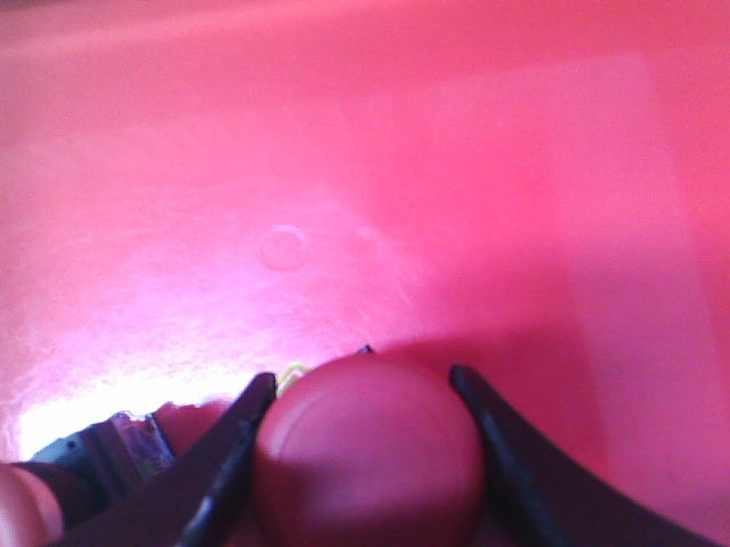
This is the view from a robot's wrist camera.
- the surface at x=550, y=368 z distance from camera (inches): 6.7
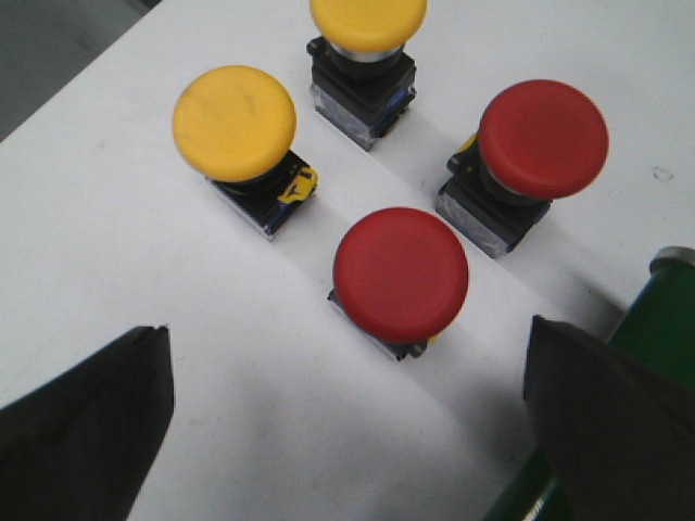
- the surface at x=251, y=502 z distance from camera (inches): 7.9
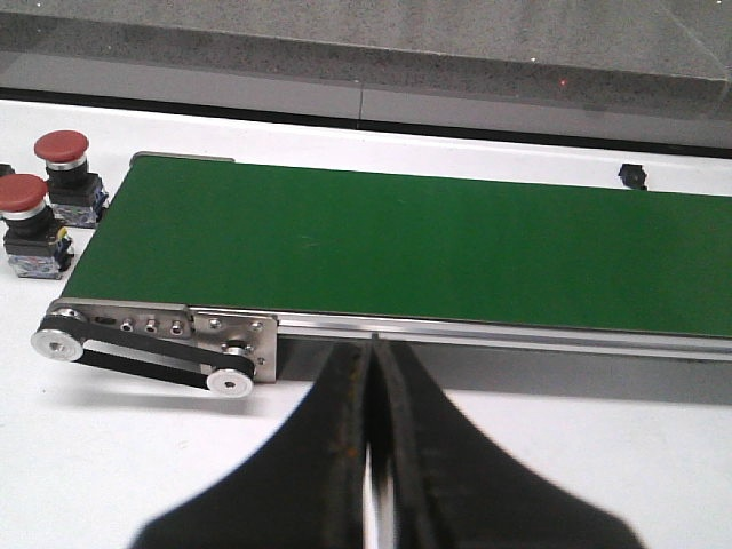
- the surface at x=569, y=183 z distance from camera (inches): 23.0
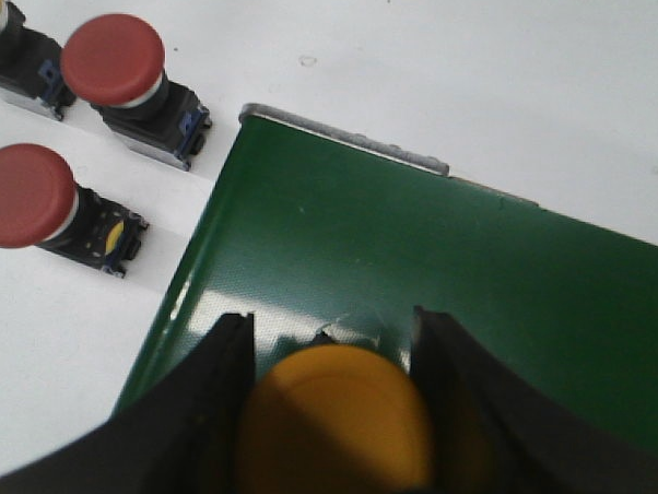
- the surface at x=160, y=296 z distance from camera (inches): 9.9
